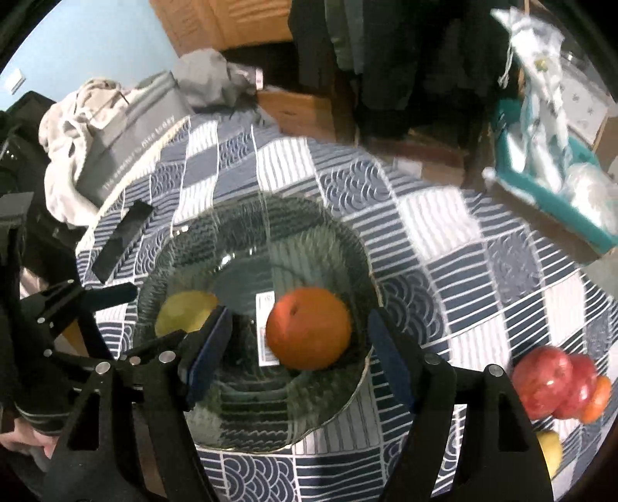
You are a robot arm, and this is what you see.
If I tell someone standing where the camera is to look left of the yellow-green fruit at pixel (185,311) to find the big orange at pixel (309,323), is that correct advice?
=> No.
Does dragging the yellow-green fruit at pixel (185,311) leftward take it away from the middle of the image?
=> Yes.
